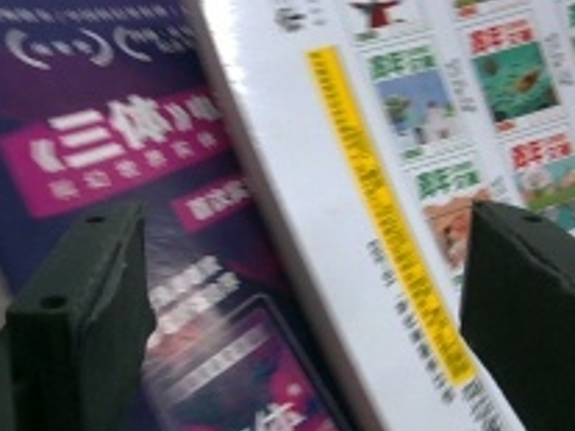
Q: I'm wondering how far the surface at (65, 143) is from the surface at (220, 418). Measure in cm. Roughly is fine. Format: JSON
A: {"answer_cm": 8}
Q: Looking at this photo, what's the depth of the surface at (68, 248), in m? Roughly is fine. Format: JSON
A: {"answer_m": 0.08}
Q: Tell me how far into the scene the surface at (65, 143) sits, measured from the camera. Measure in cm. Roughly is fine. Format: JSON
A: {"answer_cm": 15}
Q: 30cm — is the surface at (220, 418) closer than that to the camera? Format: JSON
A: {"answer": true}
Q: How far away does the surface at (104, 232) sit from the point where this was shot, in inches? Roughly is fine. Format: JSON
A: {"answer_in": 3}
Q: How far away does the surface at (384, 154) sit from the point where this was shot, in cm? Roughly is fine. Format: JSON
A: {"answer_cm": 17}
